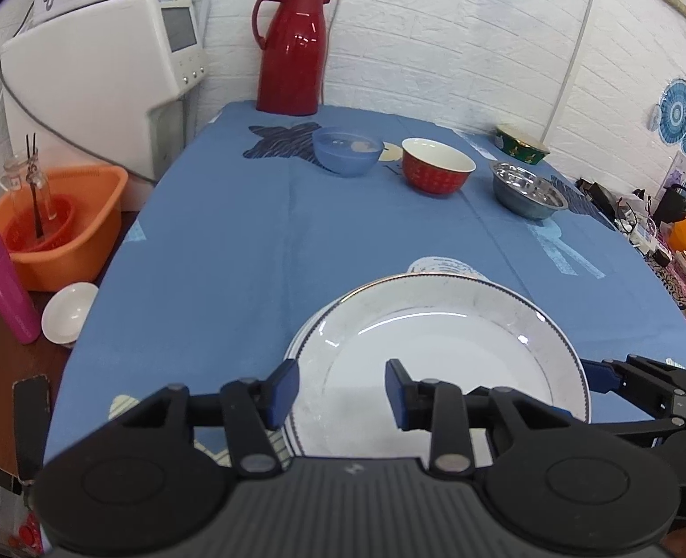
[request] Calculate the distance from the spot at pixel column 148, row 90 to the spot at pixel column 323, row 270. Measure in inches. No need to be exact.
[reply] About 19 inches, straight-line.
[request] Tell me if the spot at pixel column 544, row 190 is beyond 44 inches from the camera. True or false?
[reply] false
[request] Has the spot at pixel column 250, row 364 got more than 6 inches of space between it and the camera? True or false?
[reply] true
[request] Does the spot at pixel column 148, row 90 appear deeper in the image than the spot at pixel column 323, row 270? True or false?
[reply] true
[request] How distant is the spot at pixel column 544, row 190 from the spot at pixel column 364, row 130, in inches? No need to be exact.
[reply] approx 14 inches
